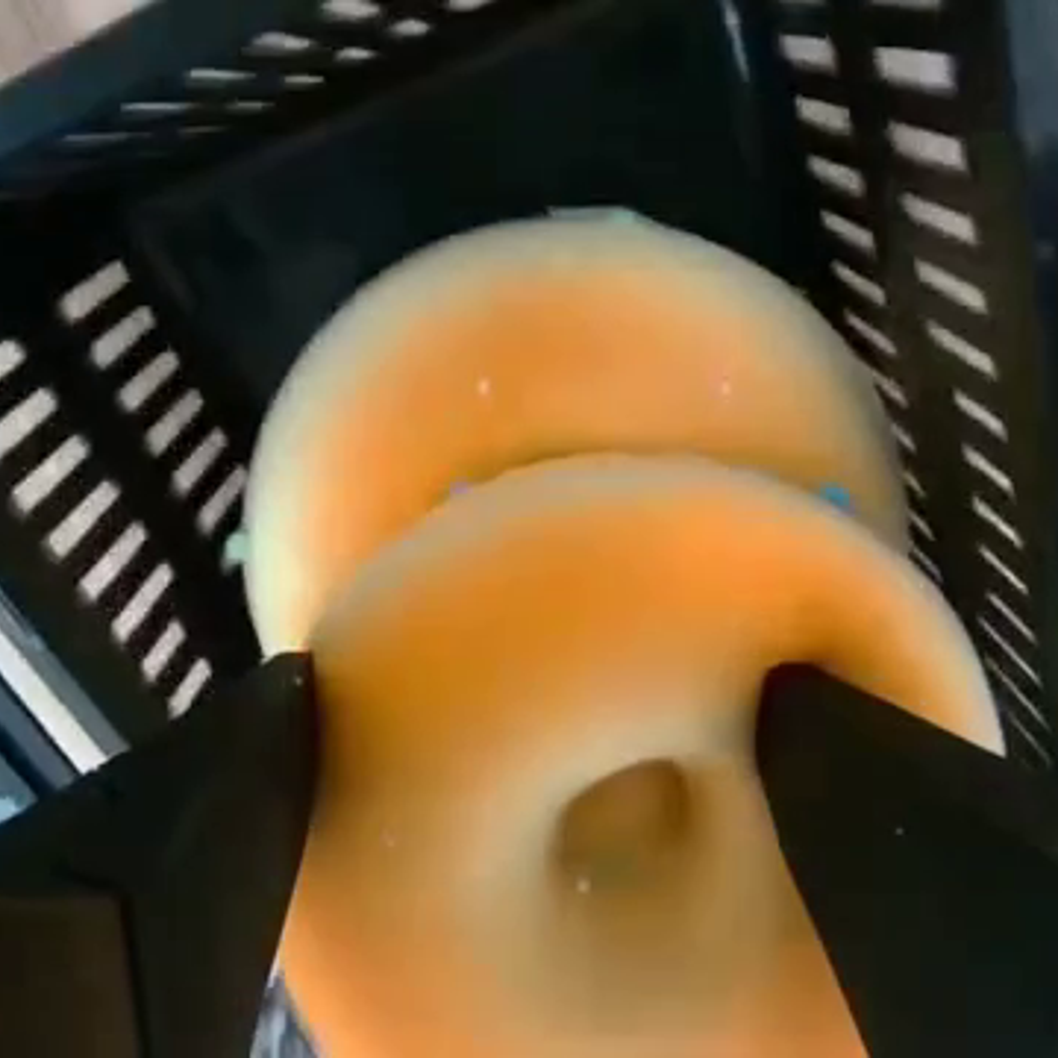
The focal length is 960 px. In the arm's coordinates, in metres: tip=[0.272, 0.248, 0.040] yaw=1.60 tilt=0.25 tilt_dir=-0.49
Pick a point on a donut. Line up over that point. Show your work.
Donut: pixel (545, 912)
Where the gripper would land: (542, 697)
Error right in the picture: about 0.003 m
Error up in the picture: about -0.016 m
Picture right, in the arm's axes = (cos(yaw), sin(yaw)) = (cos(1.60), sin(1.60)) = (-0.029, 1.000)
Picture up, in the arm's axes = (-sin(yaw), cos(yaw)) = (-1.000, -0.029)
Move = error right * picture right + error up * picture up = 0.003 * (-0.029, 1.000) + (-0.016) * (-1.000, -0.029) = (0.016, 0.003) m
New position = tip + move = (0.272, 0.248) + (0.016, 0.003) = (0.288, 0.251) m
Distance to move = sqrt(0.016^2 + 0.003^2) = 0.016 m
Already lined up (within 0.02 m)? 0.016 < 0.02, so yes
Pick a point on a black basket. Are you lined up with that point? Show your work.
Black basket: pixel (42, 298)
Where the gripper would land: (542, 697)
Error right in the picture: about -0.064 m
Error up in the picture: about 0.036 m
Picture right, in the arm's axes = (cos(yaw), sin(yaw)) = (cos(1.60), sin(1.60)) = (-0.029, 1.000)
Picture up, in the arm's axes = (-sin(yaw), cos(yaw)) = (-1.000, -0.029)
Move = error right * picture right + error up * picture up = -0.064 * (-0.029, 1.000) + 0.036 * (-1.000, -0.029) = (-0.034, -0.065) m
New position = tip + move = (0.272, 0.248) + (-0.034, -0.065) = (0.238, 0.183) m
Distance to move = sqrt((-0.034)^2 + (-0.065)^2) = 0.073 m
Lined up (within 0.02 m)? 0.073 >= 0.02, so no
